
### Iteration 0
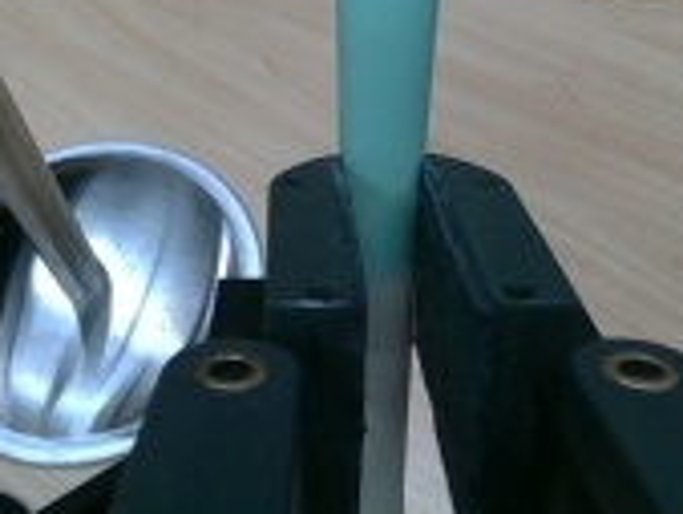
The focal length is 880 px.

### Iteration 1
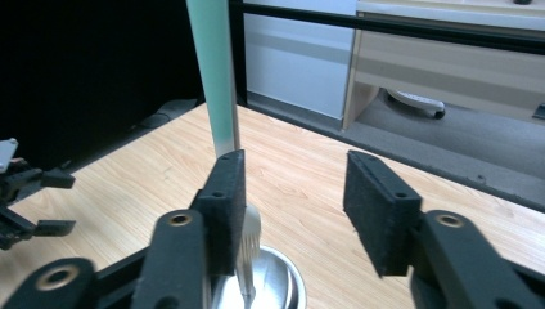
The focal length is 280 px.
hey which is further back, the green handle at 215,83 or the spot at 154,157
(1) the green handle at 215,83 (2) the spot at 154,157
2
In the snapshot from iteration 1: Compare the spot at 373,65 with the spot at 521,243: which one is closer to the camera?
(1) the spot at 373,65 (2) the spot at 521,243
2
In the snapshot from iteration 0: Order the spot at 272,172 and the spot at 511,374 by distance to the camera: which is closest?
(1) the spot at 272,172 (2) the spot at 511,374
2
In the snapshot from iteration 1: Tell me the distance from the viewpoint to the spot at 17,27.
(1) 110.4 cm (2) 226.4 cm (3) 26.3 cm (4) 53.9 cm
1
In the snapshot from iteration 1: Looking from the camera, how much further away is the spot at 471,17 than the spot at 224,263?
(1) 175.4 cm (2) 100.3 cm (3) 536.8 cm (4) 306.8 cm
2
